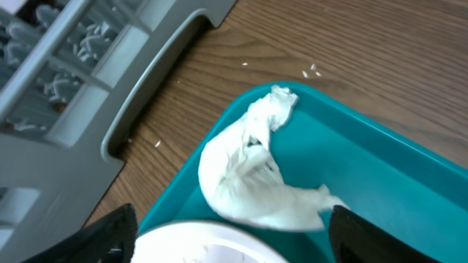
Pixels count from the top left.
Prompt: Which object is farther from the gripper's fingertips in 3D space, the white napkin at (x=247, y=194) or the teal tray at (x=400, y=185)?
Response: teal tray

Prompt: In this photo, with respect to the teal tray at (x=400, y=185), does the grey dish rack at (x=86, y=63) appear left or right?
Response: left

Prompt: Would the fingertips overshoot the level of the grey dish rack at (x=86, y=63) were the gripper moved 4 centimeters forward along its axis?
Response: nope

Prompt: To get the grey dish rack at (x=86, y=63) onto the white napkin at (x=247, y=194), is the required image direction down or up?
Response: down

